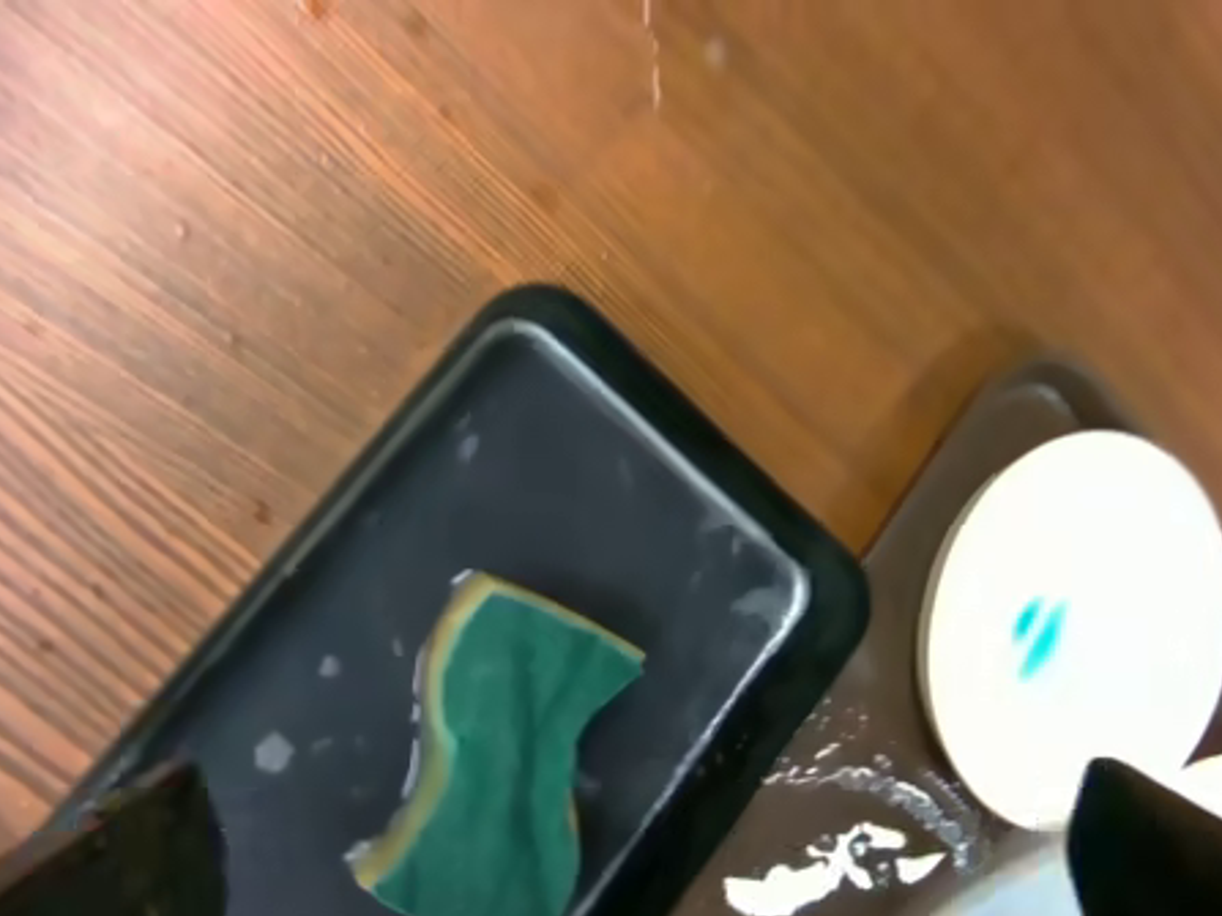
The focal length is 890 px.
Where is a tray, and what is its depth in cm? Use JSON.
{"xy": [550, 477], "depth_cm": 32.7}
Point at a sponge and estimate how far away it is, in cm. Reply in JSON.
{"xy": [471, 862], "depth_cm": 29.8}
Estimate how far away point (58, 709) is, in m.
0.278
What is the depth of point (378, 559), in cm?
30.8
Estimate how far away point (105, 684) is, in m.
0.282
